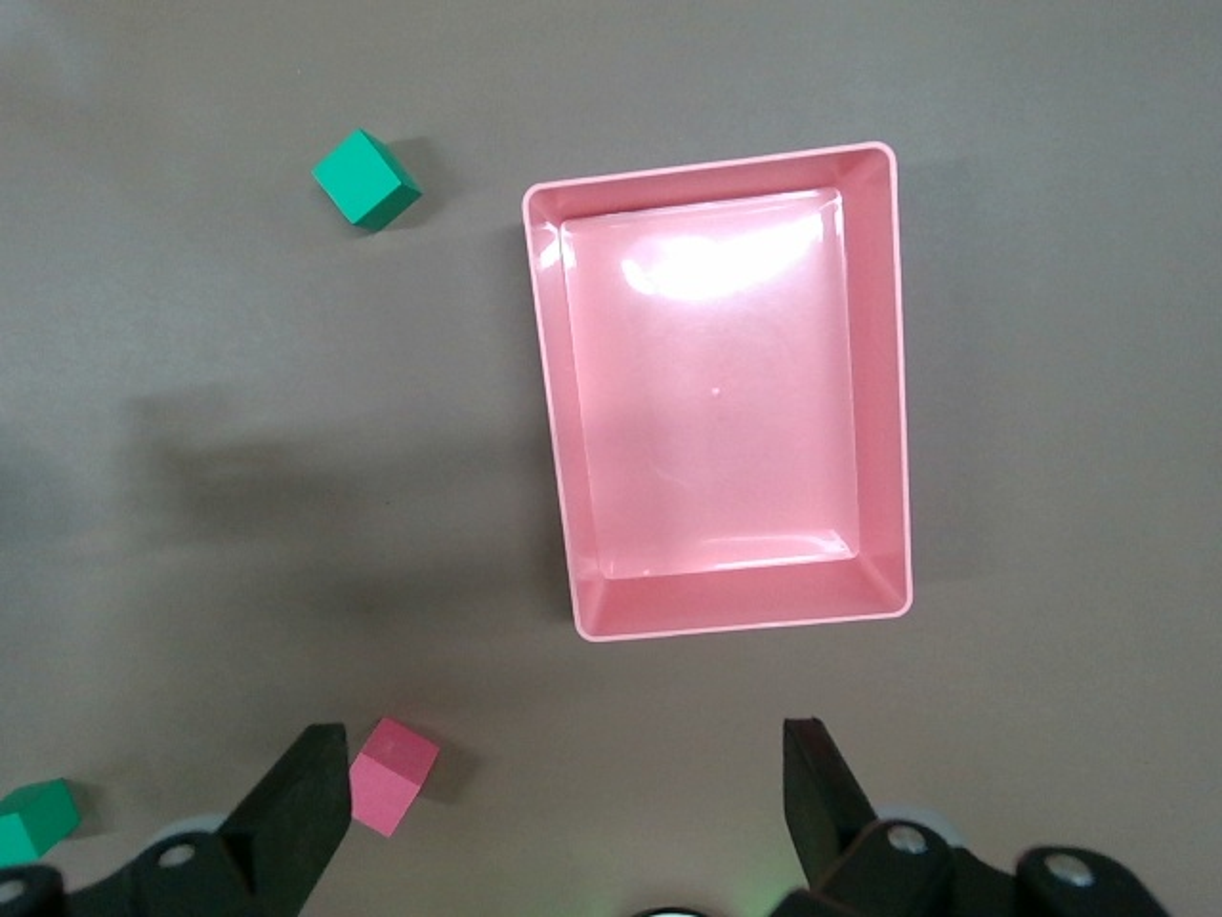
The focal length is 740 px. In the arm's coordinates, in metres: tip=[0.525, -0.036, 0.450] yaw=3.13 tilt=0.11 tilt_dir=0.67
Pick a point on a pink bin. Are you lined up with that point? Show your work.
Pink bin: pixel (707, 619)
Going straight down, the gripper lands at: (643, 431)
Error right in the picture ~ 0.049 m
Error up in the picture ~ -0.128 m
Picture right, in the arm's axes = (cos(yaw), sin(yaw)) = (cos(3.13), sin(3.13)) = (-1.000, 0.012)
Picture up, in the arm's axes = (-sin(yaw), cos(yaw)) = (-0.012, -1.000)
Move = error right * picture right + error up * picture up = 0.049 * (-1.000, 0.012) + (-0.128) * (-0.012, -1.000) = (-0.047, 0.129) m
Goal = tip + move = (0.525, -0.036) + (-0.047, 0.129) = (0.478, 0.093) m
Distance to move = sqrt((-0.047)**2 + 0.129**2) = 0.137 m
Lined up (within 0.02 m)? 0.137 >= 0.02, so no
